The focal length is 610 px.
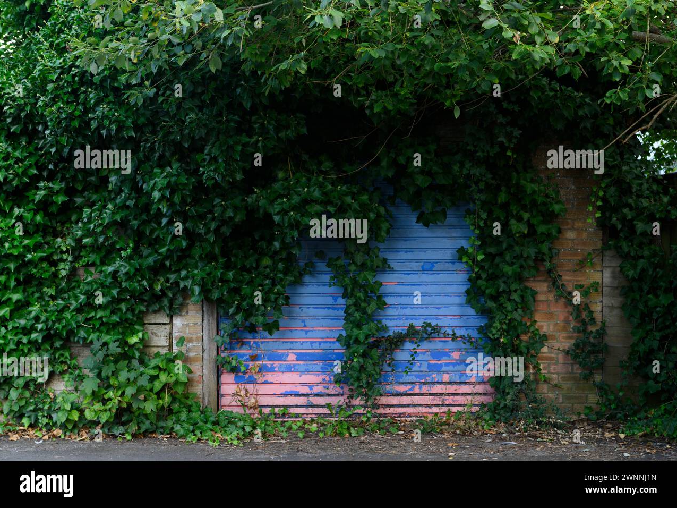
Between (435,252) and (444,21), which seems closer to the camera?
(444,21)

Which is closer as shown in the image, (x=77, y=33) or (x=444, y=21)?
(x=444, y=21)

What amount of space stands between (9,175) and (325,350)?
3613 mm

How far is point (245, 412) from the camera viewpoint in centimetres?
642

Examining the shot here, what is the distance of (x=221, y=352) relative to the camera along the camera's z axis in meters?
6.47

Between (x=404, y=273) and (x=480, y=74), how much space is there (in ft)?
7.23

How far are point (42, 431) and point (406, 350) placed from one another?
12.4 feet

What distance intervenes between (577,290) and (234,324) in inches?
142

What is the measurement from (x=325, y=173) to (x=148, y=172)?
176cm

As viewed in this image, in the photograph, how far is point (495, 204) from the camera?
6.38m

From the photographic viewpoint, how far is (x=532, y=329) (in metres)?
6.42

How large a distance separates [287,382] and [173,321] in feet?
4.45

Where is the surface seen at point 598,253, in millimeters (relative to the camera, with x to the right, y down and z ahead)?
(2740, -3, 6474)

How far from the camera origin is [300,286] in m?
6.49

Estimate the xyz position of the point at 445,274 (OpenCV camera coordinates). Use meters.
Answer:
(1.14, 0.22, 6.54)

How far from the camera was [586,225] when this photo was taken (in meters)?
6.47

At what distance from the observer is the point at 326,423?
6348 millimetres

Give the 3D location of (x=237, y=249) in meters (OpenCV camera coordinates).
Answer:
(-1.04, -0.05, 6.30)

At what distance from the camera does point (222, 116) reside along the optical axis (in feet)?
19.8

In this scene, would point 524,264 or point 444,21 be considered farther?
point 524,264

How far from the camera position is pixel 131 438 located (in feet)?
19.5
